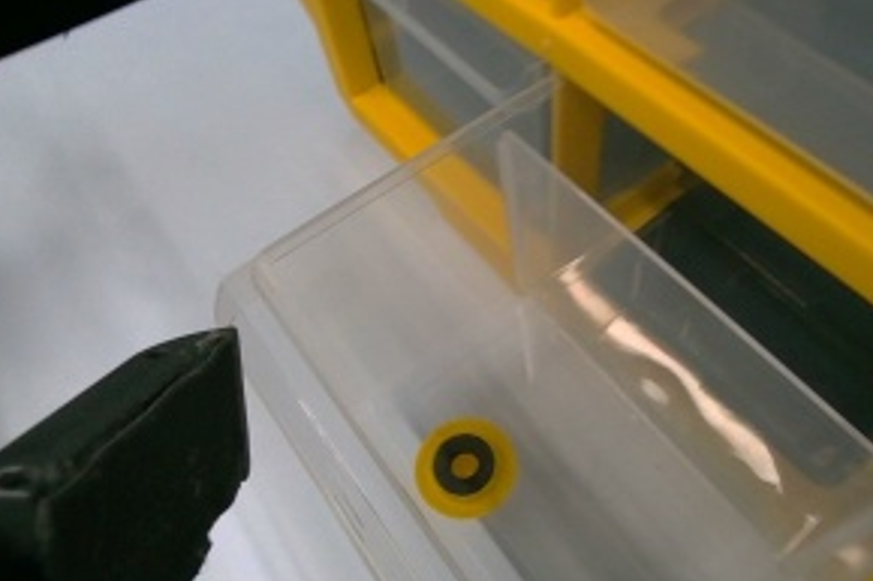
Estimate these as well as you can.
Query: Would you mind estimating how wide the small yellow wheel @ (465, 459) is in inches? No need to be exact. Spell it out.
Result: one inch
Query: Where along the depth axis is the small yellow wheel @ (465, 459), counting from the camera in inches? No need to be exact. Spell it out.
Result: eight inches
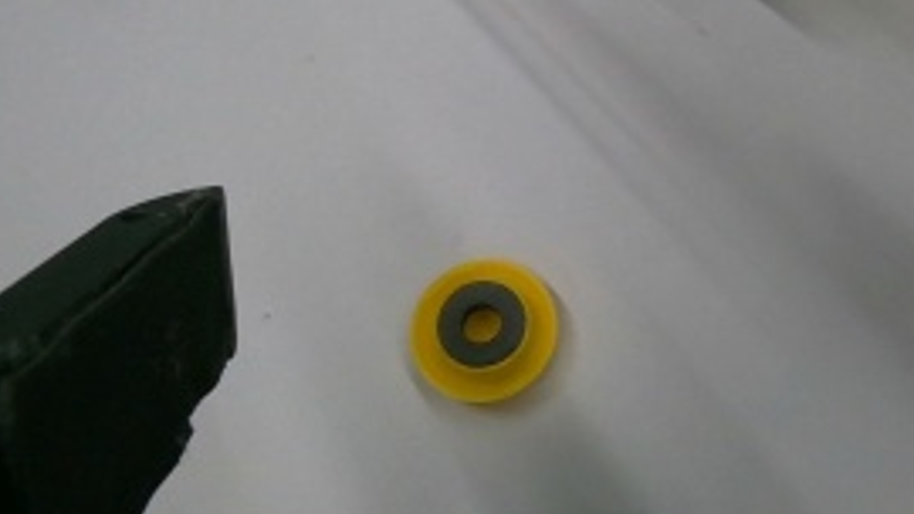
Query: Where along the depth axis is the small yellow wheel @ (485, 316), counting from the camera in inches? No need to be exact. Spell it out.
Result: six inches
